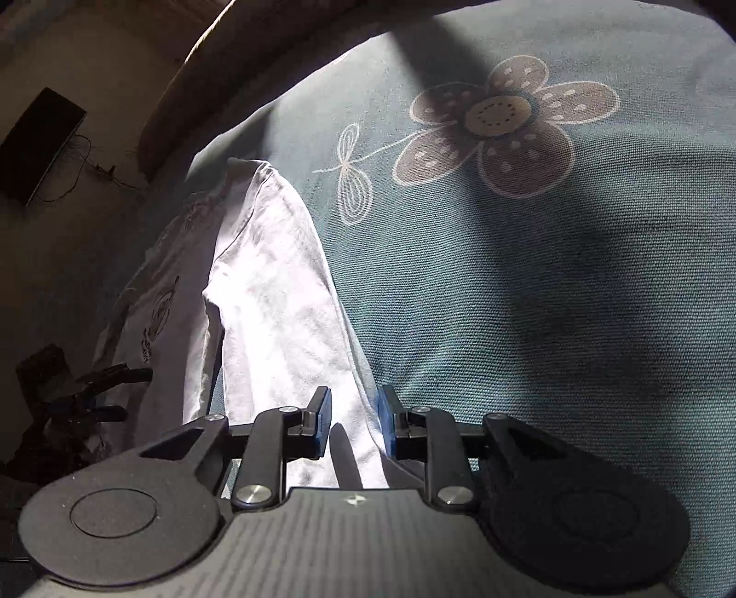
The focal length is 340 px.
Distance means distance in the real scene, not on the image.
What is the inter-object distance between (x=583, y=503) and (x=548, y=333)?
0.08 meters

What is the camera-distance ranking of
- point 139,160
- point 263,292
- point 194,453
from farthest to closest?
point 139,160, point 263,292, point 194,453

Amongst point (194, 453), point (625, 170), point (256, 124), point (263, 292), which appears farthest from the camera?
point (256, 124)

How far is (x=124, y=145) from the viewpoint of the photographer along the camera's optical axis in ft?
5.59

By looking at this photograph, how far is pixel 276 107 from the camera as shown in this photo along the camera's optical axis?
1.484 ft

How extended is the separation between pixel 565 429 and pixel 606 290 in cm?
5.5

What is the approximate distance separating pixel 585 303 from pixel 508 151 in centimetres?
10.0

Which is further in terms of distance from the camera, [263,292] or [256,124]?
[256,124]

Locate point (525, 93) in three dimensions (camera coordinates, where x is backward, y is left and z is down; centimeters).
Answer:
(-16.6, -10.8, -14.3)

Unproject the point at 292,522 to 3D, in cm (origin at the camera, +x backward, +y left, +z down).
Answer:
(-5.2, 1.1, 3.6)

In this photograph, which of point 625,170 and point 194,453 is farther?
point 625,170

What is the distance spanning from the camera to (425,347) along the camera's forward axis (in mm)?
152

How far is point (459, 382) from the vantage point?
0.14 metres

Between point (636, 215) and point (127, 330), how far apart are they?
2.375 feet

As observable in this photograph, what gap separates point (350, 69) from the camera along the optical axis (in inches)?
13.45

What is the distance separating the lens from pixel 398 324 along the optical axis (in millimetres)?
167

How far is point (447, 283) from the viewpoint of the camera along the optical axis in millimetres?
157

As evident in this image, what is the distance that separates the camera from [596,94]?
13.0 cm

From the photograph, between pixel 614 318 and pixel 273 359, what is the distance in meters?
0.19

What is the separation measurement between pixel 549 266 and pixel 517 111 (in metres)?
0.11

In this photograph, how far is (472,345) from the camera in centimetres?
13.8

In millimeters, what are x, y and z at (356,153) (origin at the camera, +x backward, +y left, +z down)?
(-256, 0, -131)
